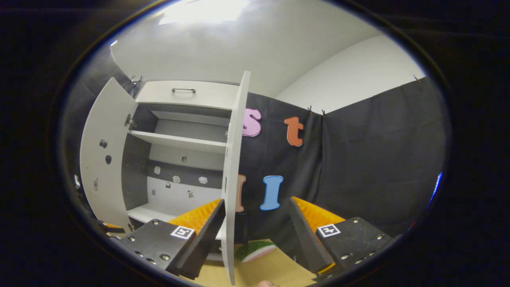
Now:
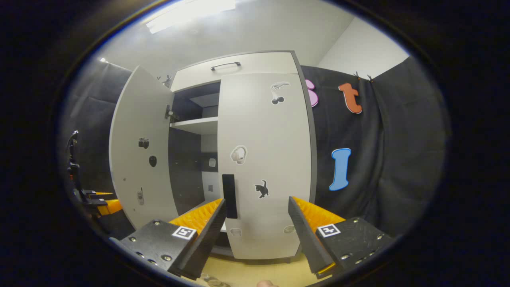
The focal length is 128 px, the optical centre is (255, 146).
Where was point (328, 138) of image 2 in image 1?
[261, 165]
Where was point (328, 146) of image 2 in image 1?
[261, 172]
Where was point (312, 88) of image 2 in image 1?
[258, 119]
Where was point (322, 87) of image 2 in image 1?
[268, 119]
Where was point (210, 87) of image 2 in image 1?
[167, 106]
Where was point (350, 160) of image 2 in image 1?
[282, 186]
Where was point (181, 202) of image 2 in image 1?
[128, 200]
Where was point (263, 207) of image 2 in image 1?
hidden
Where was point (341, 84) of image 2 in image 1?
[289, 117]
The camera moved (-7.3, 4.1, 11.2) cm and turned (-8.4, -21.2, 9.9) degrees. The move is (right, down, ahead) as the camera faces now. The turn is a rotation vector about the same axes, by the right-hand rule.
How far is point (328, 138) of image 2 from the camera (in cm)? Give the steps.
Same point in image 1: (261, 165)
Lens distortion: too large to triangulate
Depth by eye ≈ 69.0 cm
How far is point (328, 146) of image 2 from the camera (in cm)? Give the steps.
Same point in image 1: (261, 172)
Lens distortion: too large to triangulate
Depth by eye ≈ 69.3 cm
